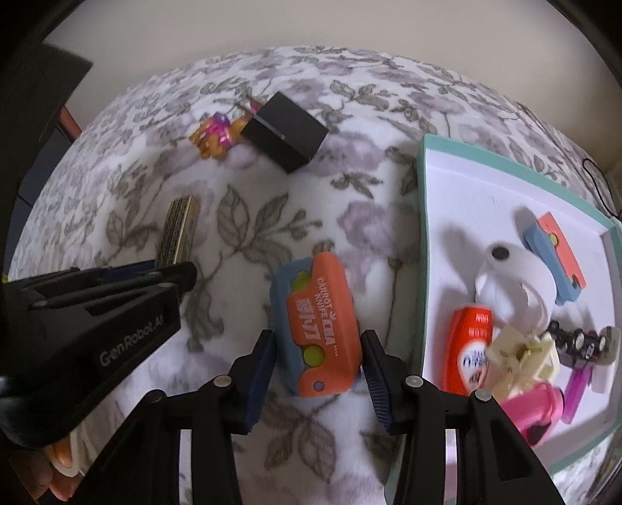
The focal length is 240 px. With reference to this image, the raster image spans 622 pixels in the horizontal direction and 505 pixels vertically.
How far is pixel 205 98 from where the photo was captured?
0.231 metres

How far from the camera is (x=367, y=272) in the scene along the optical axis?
0.445 feet

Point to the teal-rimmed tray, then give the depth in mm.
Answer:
(426,217), 114 mm

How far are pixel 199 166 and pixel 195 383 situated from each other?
0.572ft

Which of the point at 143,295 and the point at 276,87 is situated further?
the point at 276,87

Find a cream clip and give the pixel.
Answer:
(521,359)

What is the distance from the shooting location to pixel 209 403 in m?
0.063

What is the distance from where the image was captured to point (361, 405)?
112 millimetres

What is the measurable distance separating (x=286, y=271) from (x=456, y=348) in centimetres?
9.4

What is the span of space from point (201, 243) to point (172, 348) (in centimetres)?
7.4

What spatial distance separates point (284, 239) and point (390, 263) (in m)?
0.066

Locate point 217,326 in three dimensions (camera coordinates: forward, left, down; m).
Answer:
(0.132, 0.058, 0.031)

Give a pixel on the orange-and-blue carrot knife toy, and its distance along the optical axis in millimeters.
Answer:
(319, 323), 105 millimeters

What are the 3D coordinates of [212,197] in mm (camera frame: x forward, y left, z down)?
(164, 79, -59)

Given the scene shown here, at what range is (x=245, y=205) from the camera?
0.159 m

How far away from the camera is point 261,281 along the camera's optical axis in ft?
0.457

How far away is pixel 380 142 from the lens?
0.168m

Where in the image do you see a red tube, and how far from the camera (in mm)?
[469,350], 95 mm

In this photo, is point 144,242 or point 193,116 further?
point 193,116

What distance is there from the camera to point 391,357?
0.305 feet

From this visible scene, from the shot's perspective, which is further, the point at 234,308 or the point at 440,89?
the point at 440,89
